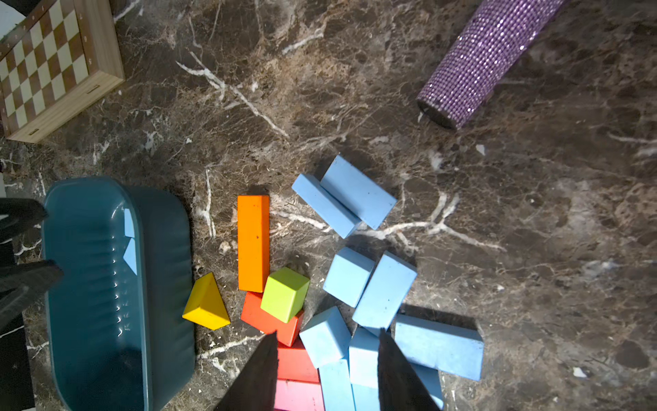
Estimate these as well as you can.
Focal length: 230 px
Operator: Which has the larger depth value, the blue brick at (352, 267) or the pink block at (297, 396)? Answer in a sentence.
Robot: That would be the pink block.
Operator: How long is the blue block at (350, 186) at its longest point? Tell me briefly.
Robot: Roughly 6.0 cm at its longest.
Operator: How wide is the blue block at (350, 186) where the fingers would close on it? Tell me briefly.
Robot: About 2.9 cm across.
